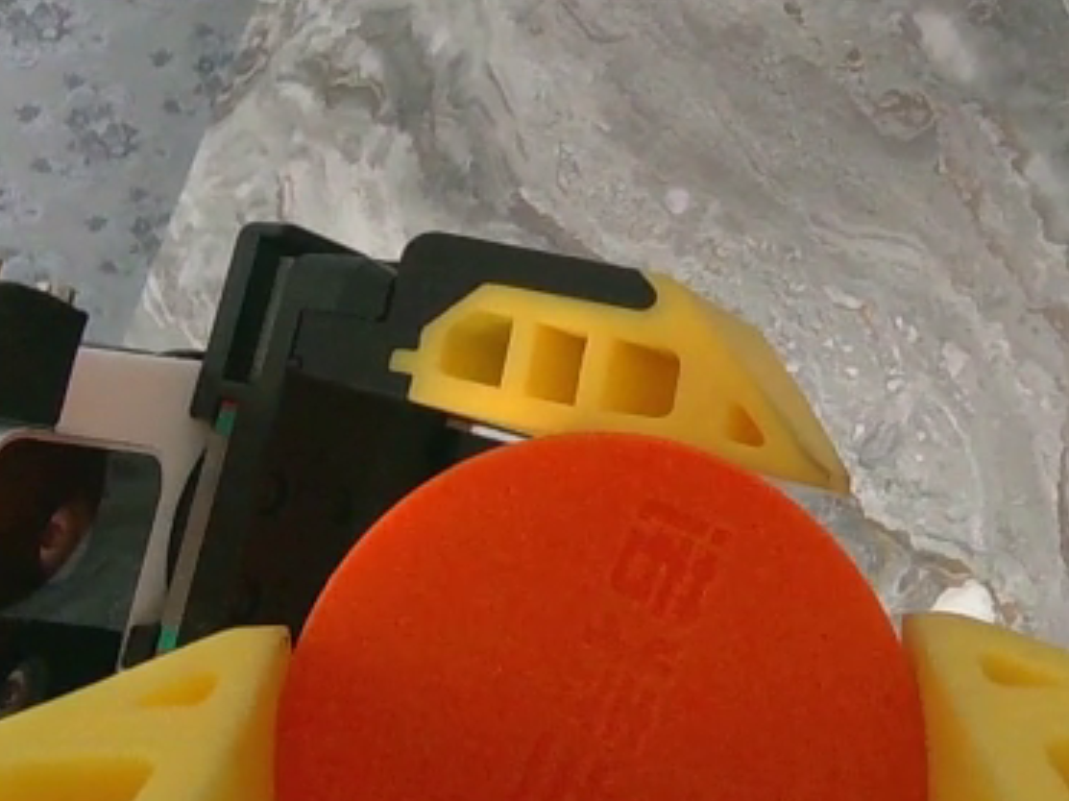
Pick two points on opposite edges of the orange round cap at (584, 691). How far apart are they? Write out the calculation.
Actual size ≈ 4.6 cm
Endpoints: (283, 691), (914, 691)
Size in the image = 914 − 283 = 631 px
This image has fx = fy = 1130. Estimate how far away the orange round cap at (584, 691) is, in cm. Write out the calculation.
Distance = focal length × actual size / size in the image = 1130 × 4.6 / 631 = 8.2 cm
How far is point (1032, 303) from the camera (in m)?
0.335
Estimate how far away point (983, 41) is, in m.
0.361
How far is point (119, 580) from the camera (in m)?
0.146
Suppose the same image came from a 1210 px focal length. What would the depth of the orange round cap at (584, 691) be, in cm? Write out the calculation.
Distance = focal length × actual size / size in the image = 1210 × 4.6 / 631 = 8.8 cm
